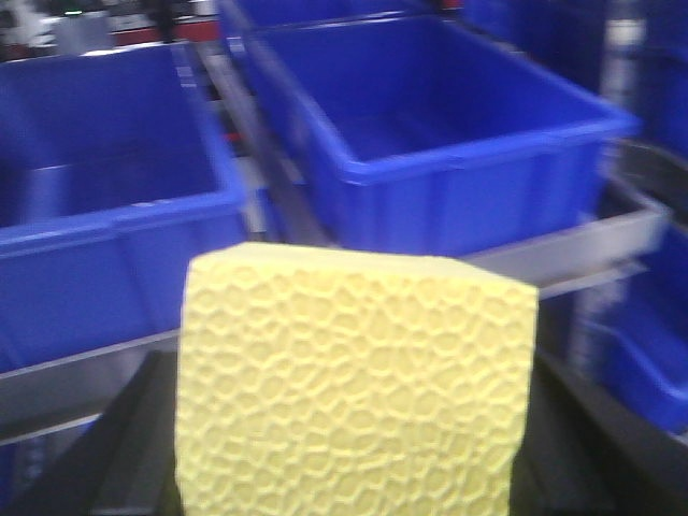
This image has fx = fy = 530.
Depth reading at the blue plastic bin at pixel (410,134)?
About 99.3 centimeters.
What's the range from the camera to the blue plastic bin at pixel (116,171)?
About 91.0 centimeters.
